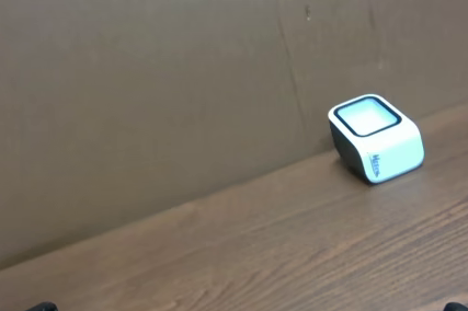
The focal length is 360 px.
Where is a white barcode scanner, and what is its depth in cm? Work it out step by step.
Pixel: (376, 136)
Edge pixels: (339, 152), (412, 121)
Size in the image = sqrt((412 - 339)^2 + (152 - 121)^2) = 79 px
Real size ≈ 10.9 cm
Distance = focal length * real size / size in the image = 360 * 10.9 / 79 = 49.7 cm
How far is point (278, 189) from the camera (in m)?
0.58
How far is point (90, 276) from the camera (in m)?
0.53
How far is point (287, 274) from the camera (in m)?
0.40
